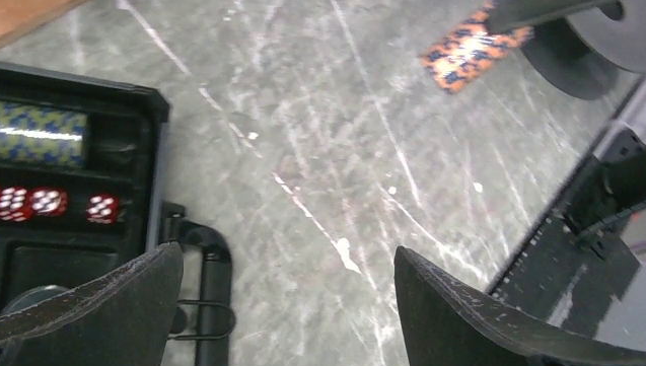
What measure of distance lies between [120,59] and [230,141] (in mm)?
115

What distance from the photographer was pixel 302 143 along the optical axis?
16.01 inches

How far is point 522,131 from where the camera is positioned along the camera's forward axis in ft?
1.73

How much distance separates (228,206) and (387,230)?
5.89 inches

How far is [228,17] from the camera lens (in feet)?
1.38

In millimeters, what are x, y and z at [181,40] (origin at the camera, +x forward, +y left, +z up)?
(394, 128, 128)

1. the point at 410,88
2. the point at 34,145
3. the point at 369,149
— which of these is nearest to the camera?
the point at 34,145

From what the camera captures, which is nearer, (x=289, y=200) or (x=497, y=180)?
(x=289, y=200)

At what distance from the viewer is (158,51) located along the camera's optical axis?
1.254 ft

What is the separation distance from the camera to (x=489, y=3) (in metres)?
0.31

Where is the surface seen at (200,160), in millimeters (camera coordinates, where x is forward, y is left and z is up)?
(363, 103, 18)

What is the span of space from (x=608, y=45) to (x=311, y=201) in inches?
16.31

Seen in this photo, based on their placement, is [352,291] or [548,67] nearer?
[352,291]

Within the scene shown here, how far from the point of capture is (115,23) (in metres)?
0.38

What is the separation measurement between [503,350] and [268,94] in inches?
14.42

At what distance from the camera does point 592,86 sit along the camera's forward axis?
0.61m

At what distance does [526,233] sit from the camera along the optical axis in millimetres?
475

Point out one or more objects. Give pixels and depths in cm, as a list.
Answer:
- handle (205, 303): 30.1 cm
